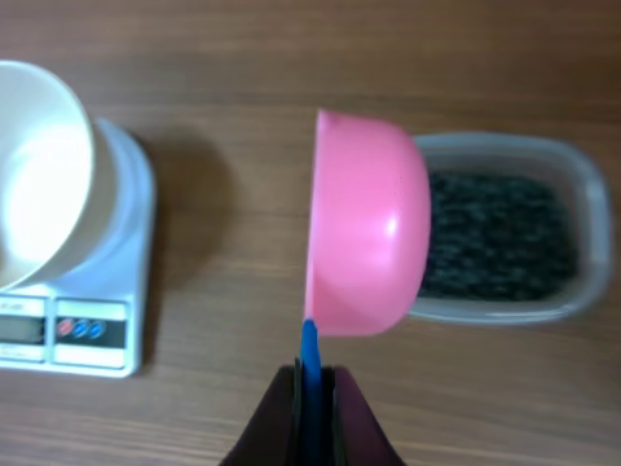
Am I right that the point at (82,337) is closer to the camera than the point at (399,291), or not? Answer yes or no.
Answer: no
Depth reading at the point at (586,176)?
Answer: 25.9 cm, roughly.
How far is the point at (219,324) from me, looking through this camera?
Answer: The depth is 35.3 cm.
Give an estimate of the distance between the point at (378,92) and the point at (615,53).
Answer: Just about 19.8 cm.
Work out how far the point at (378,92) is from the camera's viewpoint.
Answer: Close to 36.6 cm.
